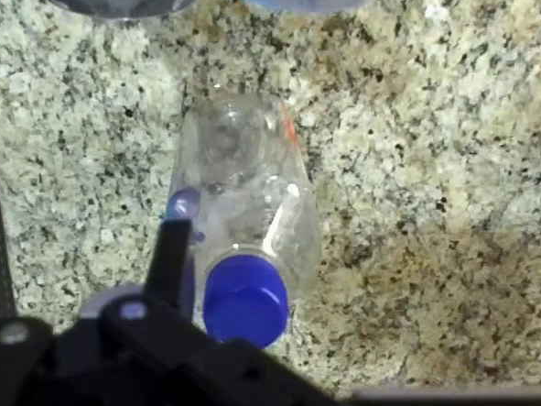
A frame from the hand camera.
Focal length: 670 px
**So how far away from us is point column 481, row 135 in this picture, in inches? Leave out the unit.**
16

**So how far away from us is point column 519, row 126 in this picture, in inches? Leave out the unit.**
16

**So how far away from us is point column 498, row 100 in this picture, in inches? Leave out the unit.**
15

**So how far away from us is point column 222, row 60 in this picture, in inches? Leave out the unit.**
15

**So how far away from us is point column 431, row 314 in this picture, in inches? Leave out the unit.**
18

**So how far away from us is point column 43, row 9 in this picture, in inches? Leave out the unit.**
14

